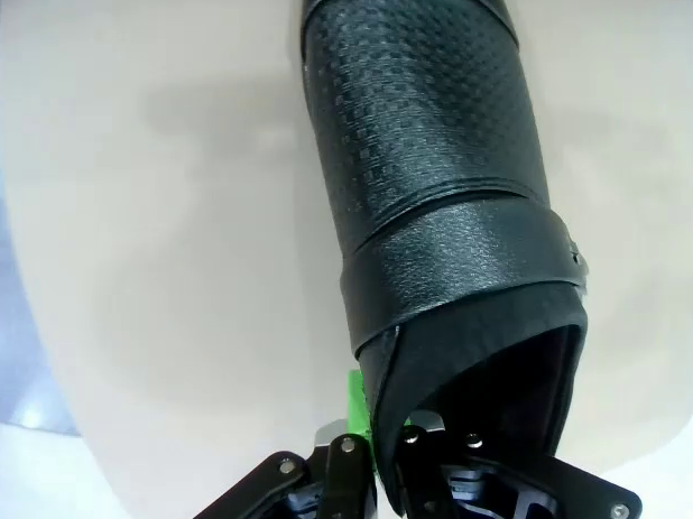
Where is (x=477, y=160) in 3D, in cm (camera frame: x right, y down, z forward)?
(3.5, -2.7, 10.3)

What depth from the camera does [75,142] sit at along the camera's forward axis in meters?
0.153

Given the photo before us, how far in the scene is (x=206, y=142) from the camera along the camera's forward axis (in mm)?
163

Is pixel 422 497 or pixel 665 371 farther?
pixel 665 371

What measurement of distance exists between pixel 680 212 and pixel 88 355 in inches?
15.30

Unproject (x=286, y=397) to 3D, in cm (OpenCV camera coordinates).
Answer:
(-3.5, 7.9, 22.2)

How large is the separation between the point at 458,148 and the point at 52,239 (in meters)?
0.191

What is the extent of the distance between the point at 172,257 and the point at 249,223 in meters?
0.042

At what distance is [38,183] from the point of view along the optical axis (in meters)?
0.156

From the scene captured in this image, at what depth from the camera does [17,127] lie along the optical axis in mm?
143

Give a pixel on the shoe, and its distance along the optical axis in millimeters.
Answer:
[434,193], 100 millimeters

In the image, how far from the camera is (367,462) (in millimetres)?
96

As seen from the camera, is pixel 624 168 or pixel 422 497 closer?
pixel 422 497

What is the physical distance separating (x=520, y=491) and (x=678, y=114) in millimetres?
249

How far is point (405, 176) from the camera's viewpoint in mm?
104

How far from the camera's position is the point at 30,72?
13.4 cm

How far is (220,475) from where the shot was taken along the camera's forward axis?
243mm

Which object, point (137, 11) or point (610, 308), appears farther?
point (610, 308)
